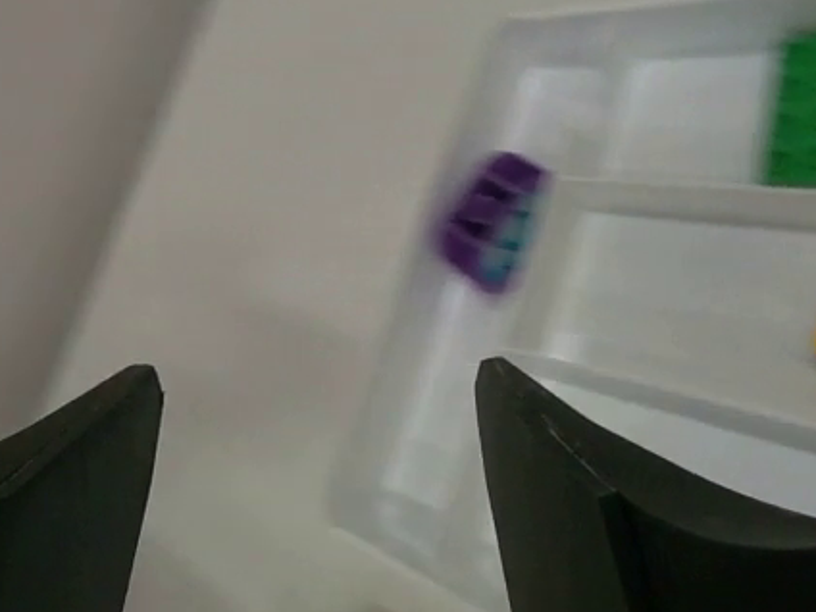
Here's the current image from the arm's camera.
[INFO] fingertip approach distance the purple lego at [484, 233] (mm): 157
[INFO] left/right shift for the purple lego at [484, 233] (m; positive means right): 0.070
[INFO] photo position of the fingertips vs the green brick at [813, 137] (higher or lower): lower
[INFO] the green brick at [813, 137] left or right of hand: right
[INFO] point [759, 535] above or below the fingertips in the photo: below
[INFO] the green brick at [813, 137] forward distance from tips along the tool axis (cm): 14.2
